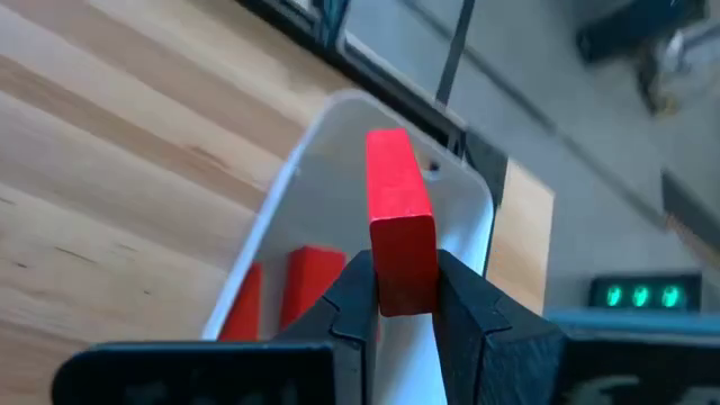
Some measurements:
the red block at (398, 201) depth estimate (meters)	0.087
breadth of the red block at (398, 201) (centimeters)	1.4
